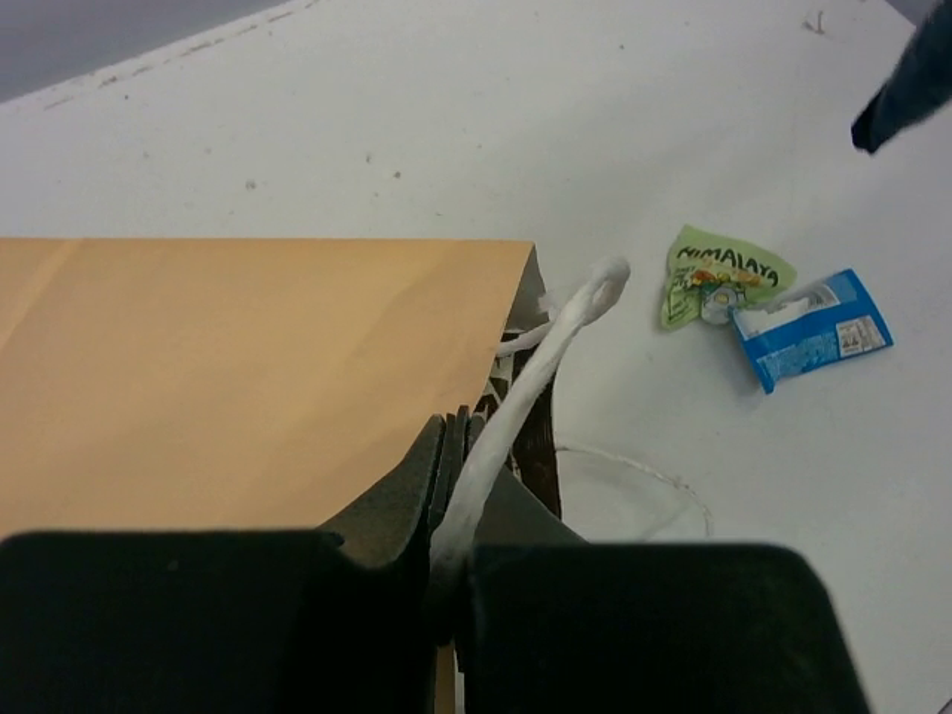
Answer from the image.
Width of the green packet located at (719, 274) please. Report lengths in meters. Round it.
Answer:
0.08 meters
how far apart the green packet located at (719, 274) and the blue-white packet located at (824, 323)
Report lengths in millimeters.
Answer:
80 millimeters
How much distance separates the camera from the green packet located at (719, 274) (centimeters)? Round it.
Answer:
41 centimeters
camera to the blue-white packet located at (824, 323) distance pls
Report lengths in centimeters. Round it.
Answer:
40 centimeters
